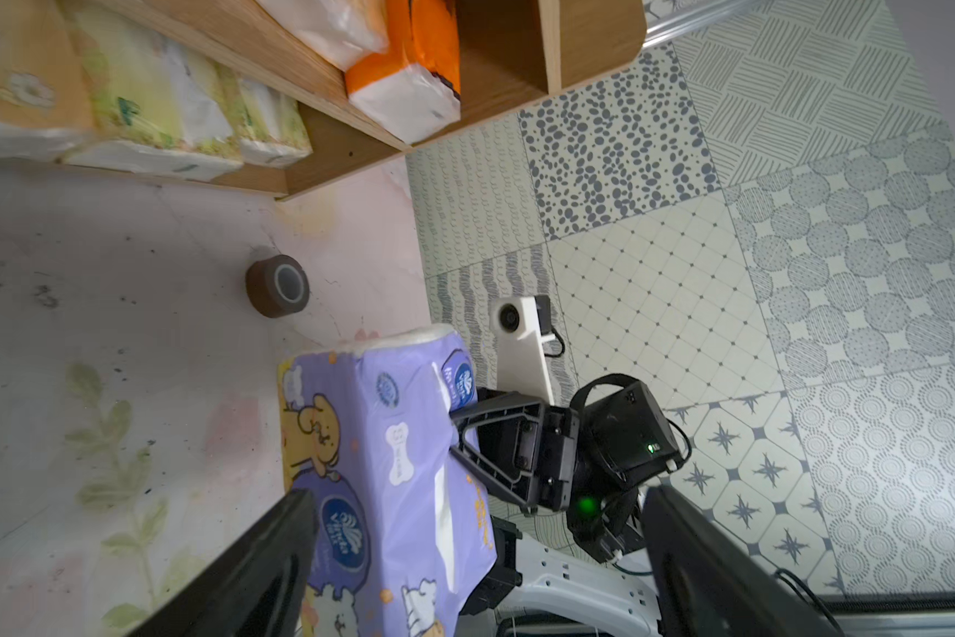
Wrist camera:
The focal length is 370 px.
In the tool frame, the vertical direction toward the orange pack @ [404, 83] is up.
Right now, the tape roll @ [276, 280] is 33.8 cm from the gripper tips.
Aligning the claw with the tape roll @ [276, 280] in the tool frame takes 19.8 cm left and 6.0 cm down.
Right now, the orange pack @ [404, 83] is 26.0 cm from the gripper tips.
